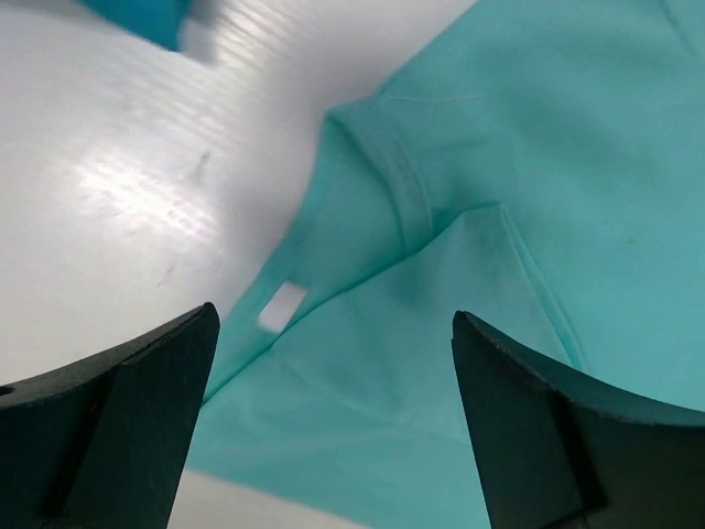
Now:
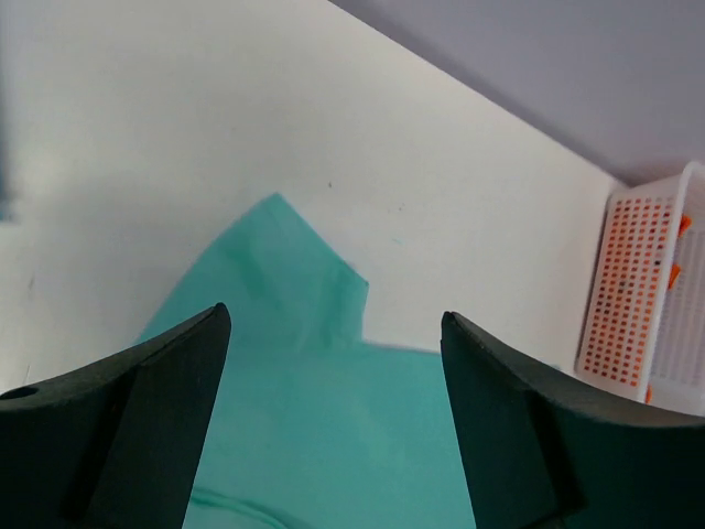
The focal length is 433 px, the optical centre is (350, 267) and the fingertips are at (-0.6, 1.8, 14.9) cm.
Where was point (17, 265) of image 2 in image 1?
[194, 125]
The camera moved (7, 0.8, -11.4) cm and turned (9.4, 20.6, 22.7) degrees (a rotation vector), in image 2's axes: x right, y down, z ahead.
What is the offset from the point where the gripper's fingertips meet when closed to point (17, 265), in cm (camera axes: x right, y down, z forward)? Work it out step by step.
In image 1: (194, 125)
Lens distortion: too large to triangulate
Estimated depth: about 26.1 cm
Right of the camera: about -20.4 cm
Down from the camera: about -0.1 cm
Offset = (right, down, depth) - fingertips = (-20.4, -0.1, 26.1) - (-0.6, 1.8, 14.9) = (-19.8, -1.9, 11.2) cm
Between the fingers? no
